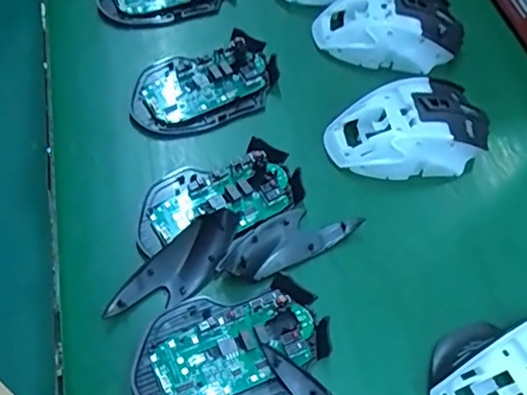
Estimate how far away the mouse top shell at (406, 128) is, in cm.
38.2
